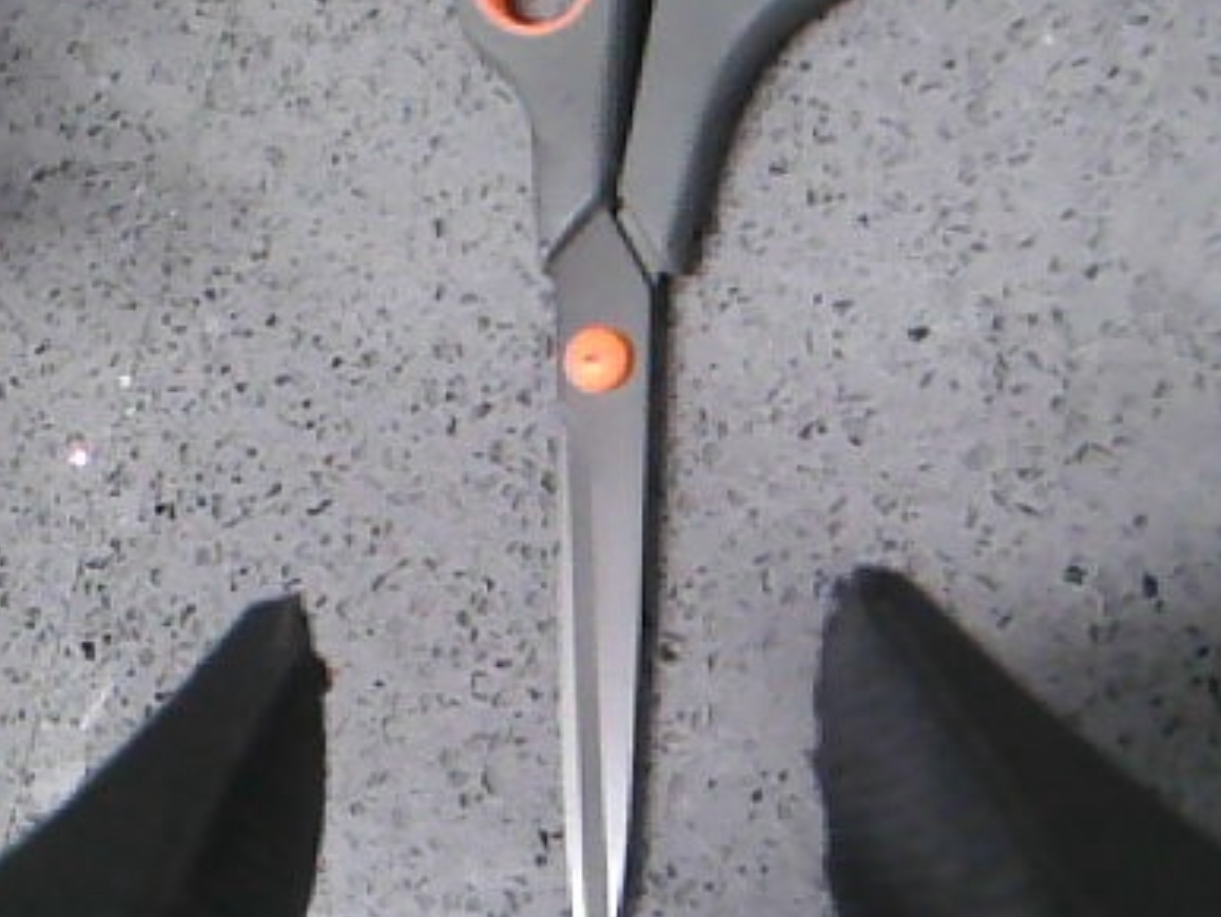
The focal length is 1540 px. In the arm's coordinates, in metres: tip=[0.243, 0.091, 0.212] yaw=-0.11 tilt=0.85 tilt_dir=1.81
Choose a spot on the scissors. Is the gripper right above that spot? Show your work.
Scissors: pixel (646, 93)
Spot straight below the gripper: (866, 815)
Offset right in the picture ≈ -0.020 m
Offset up in the picture ≈ 0.105 m
Picture right, in the arm's axes = (cos(yaw), sin(yaw)) = (cos(-0.11), sin(-0.11)) = (0.994, -0.110)
Picture up, in the arm's axes = (-sin(yaw), cos(yaw)) = (0.110, 0.994)
Move = offset right * picture right + offset up * picture up = -0.020 * (0.994, -0.110) + 0.105 * (0.110, 0.994) = (-0.008, 0.107) m
New position = tip + move = (0.243, 0.091) + (-0.008, 0.107) = (0.235, 0.198) m
Distance to move = sqrt((-0.008)^2 + 0.107^2) = 0.107 m
Lined up (within 0.02 m)? 0.107 >= 0.02, so no
